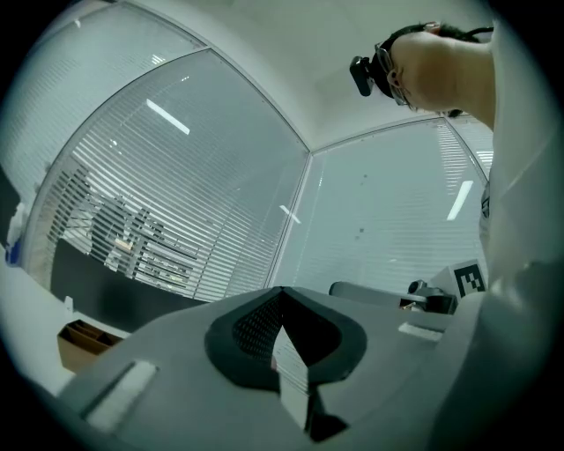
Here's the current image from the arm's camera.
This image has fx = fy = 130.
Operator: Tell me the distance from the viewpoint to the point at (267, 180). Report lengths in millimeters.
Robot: Approximately 808 millimeters.
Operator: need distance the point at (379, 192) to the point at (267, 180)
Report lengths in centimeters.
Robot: approx 64.8 centimeters
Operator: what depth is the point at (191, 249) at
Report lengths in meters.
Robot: Close to 0.504 meters.
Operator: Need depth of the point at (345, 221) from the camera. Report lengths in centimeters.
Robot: That's 66.8 centimeters.
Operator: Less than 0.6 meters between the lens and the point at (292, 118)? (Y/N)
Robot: N
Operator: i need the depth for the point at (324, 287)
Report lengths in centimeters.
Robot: Close to 58.3 centimeters.
